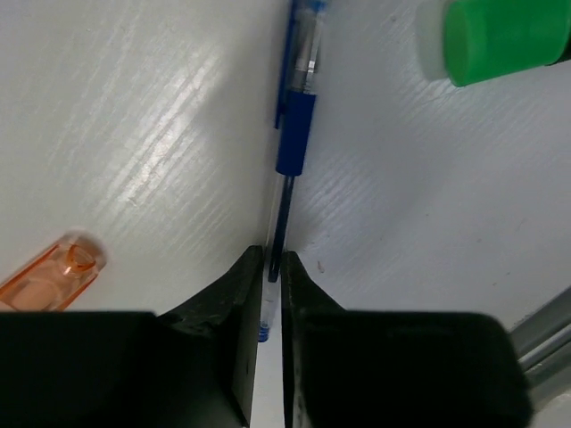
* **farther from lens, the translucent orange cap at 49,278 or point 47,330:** the translucent orange cap at 49,278
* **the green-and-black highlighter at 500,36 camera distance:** 11 centimeters
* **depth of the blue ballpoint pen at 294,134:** 12 centimeters
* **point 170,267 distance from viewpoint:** 15 centimeters
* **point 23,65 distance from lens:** 11 centimeters
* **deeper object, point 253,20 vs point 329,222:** point 329,222
